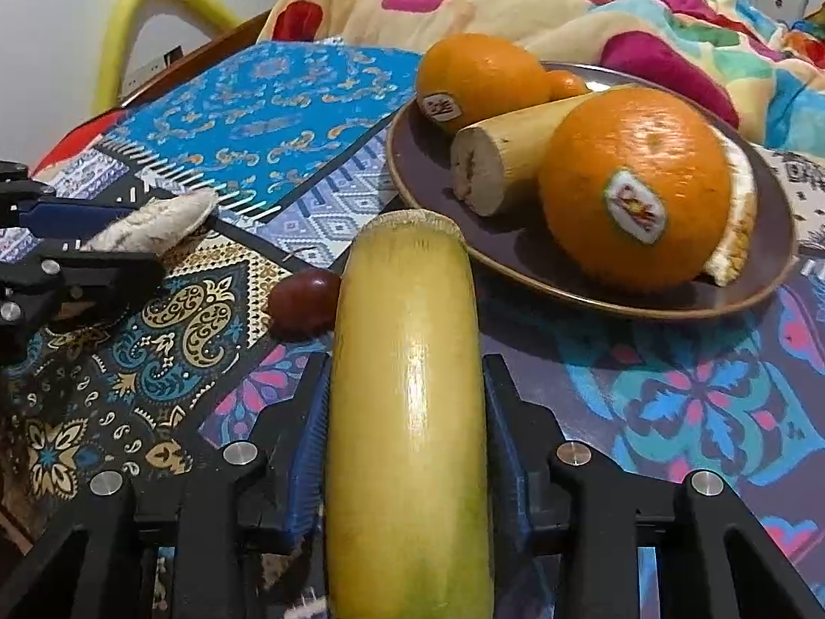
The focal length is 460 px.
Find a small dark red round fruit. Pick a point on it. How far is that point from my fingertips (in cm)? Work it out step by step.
Where the fingertips would meet: at (405, 384), depth ≈ 12.9 cm
Small dark red round fruit: at (302, 303), depth ≈ 14.4 cm
Forward = object depth - fingertip depth = 14.4 - 12.9 = 1.5 cm
Right of the fingertips ≈ -3.3 cm
Down from the fingertips ≈ -2.2 cm
Distance = √(forward² + right² + down²) = √(1.5² + (-3.3)² + (-2.2)²) = 4.2 cm
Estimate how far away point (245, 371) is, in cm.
14.1
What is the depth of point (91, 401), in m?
0.130
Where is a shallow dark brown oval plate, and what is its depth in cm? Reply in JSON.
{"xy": [518, 246], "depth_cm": 16.1}
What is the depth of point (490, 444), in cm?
9.2
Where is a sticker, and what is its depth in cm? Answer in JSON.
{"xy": [633, 204], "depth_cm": 10.9}
